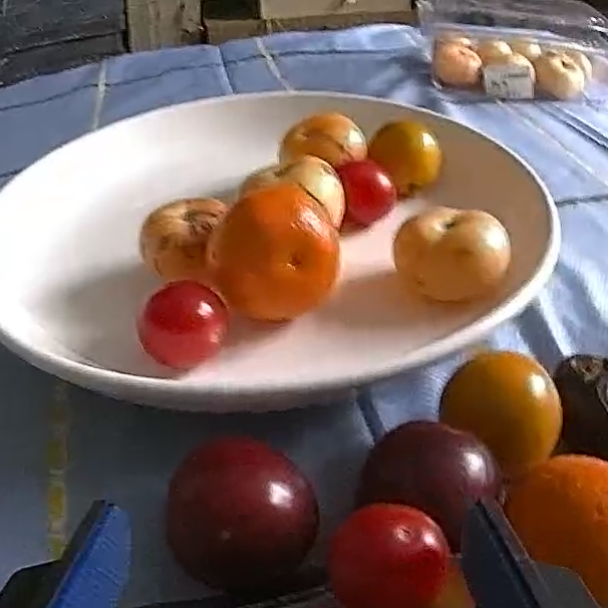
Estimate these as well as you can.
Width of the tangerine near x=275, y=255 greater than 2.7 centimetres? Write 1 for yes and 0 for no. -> 1
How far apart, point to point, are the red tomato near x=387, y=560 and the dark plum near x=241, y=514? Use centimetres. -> approximately 3.9 centimetres
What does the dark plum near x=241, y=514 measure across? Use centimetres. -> approximately 4.0 centimetres
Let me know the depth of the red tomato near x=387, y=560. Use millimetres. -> approximately 123 millimetres
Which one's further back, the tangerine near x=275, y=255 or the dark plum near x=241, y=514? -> the tangerine
